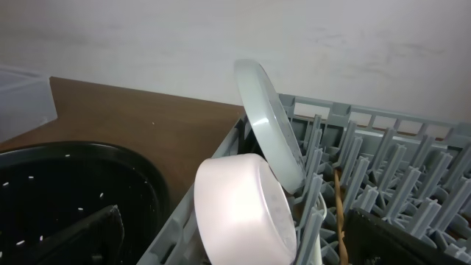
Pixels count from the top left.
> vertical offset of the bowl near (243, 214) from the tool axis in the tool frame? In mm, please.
Down by 56 mm
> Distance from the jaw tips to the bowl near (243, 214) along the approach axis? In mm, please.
62 mm
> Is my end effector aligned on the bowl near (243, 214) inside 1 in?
No
